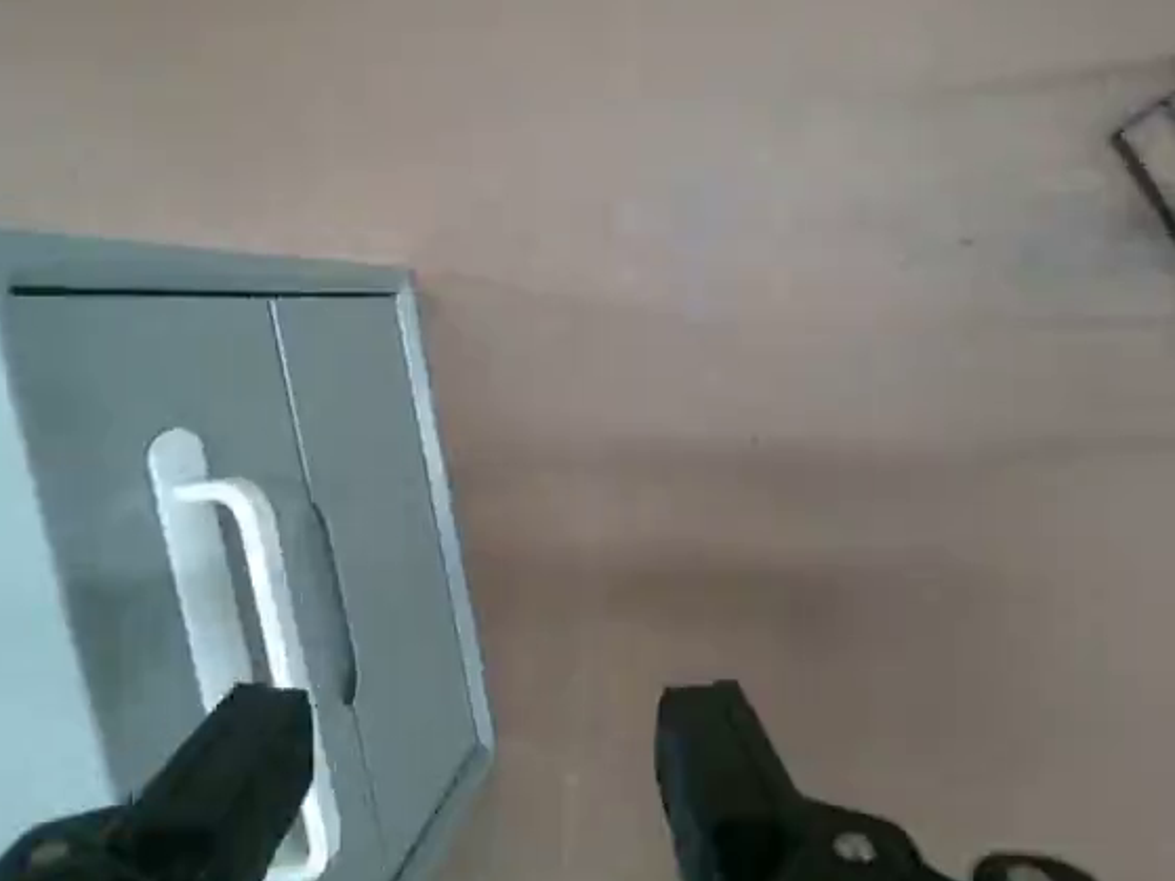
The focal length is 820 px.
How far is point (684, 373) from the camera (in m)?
0.51
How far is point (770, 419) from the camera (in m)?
0.50
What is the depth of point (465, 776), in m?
0.53
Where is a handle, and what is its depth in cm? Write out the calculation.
Position in the image: (179, 467)
Edge pixels: (200, 685), (304, 661)
Apparent size = √((304 − 200)² + (685 − 661)²) = 107 px
Physical size ≈ 3.9 cm
Depth = focal length × physical size ÷ apparent size = 820 × 3.9 ÷ 107 = 29.9 cm
